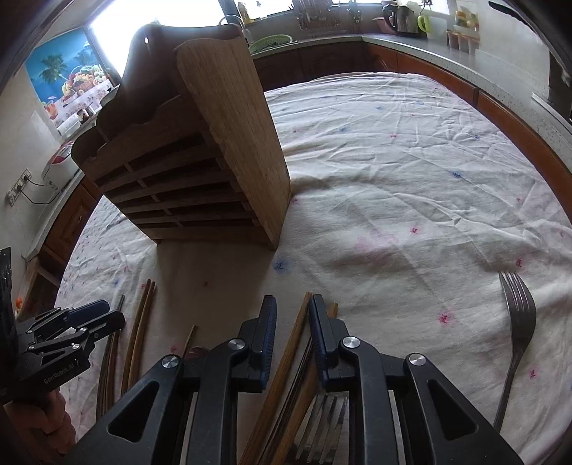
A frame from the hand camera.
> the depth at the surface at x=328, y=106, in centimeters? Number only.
27.0
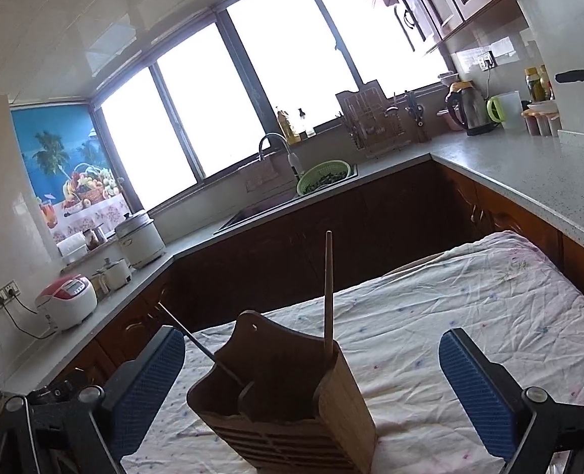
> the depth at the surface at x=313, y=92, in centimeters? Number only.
192.9
